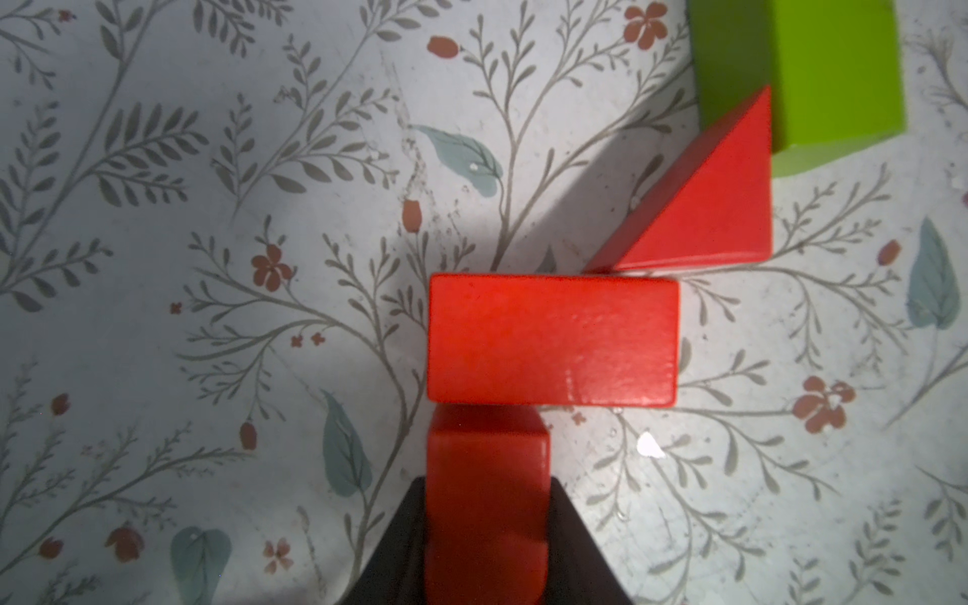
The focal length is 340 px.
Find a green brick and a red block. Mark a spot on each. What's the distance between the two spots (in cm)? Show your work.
Green brick: pixel (817, 73), depth ~ 7.8 cm
Red block: pixel (487, 460), depth ~ 7.7 cm
Offset across the image ~ 11.3 cm
Depth offset = 7.8 - 7.7 = 0.1 cm
Distance = sqrt(offset across the image**2 + depth offset**2) = sqrt(11.3**2 + 0.1**2) = 11.3 cm
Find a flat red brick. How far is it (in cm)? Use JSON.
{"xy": [552, 341], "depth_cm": 7.9}
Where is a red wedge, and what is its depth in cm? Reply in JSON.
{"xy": [707, 209], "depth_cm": 8.0}
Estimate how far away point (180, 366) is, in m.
0.109
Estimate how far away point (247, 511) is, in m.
0.110
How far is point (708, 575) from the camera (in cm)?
11.0
